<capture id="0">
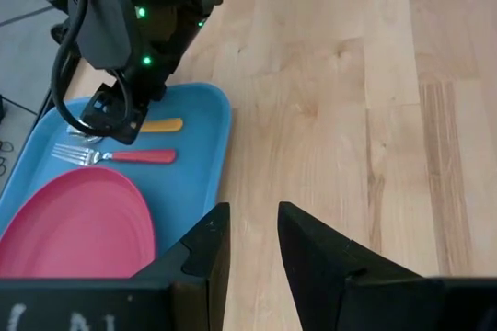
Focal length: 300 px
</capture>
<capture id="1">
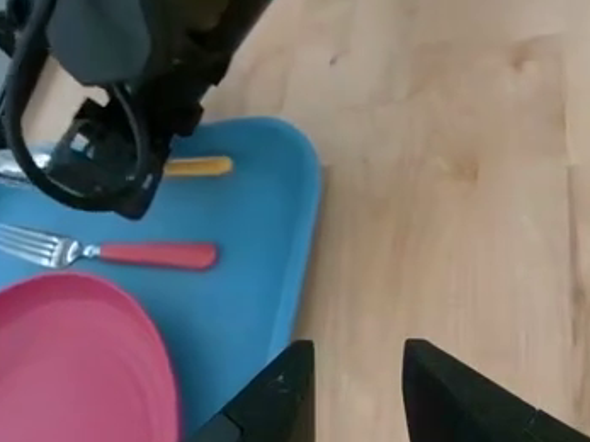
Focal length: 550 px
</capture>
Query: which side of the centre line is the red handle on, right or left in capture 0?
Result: left
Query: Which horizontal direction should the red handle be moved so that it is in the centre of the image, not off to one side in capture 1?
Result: right
